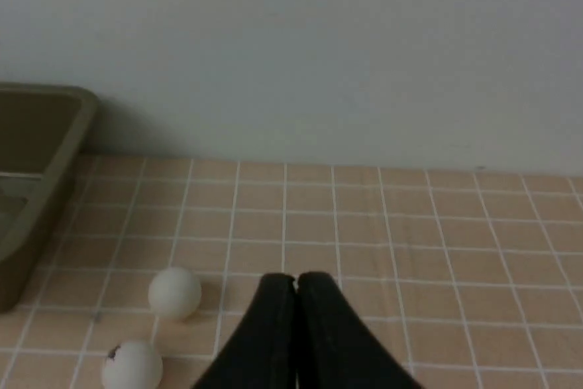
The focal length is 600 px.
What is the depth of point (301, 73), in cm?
56.2
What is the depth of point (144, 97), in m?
0.589
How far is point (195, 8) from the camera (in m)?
0.527
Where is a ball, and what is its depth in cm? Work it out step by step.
Position in the image: (176, 287)
Endpoints: (148, 293), (201, 293)
Size in the image = 201 - 148 = 53 px
Actual size ≈ 3.9 cm
Distance from the camera = focal length × actual size / size in the image = 600 × 3.9 / 53 = 44.2 cm
